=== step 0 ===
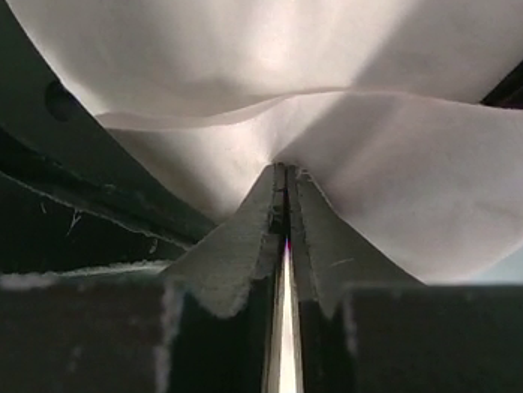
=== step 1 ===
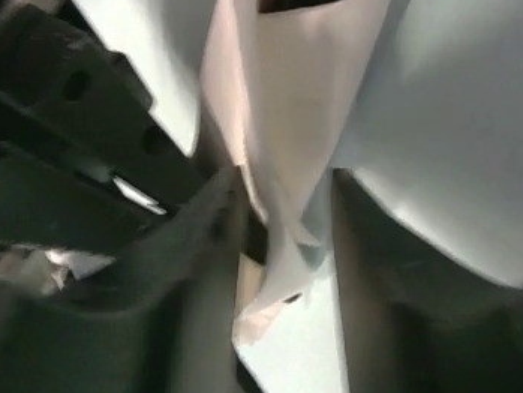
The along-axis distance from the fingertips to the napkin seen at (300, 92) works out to 0.7 centimeters.
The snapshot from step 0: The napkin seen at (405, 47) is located 5.0 centimeters from the end effector's fingertips.
